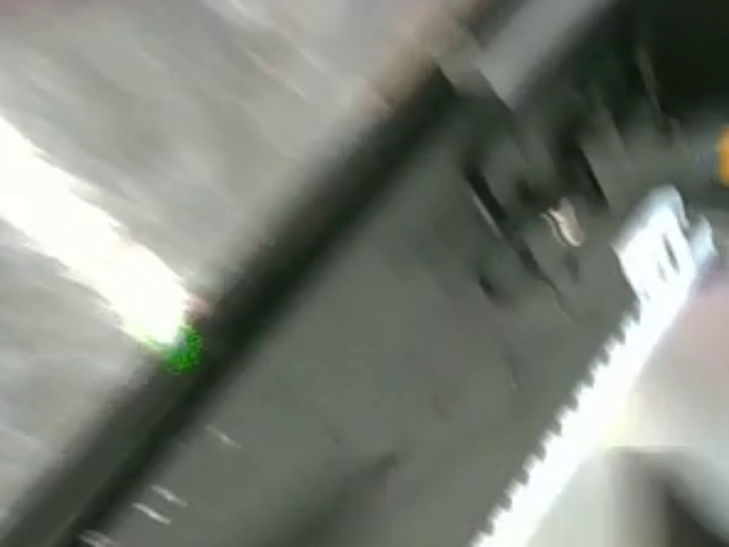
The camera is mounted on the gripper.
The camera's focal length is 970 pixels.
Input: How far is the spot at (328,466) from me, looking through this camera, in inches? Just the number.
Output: 11
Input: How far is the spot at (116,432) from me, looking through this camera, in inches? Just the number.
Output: 10
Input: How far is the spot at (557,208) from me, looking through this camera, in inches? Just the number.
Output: 12
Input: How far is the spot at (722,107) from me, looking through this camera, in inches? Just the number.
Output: 12
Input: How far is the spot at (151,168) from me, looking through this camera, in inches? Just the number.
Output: 10
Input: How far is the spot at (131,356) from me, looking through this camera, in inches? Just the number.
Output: 10
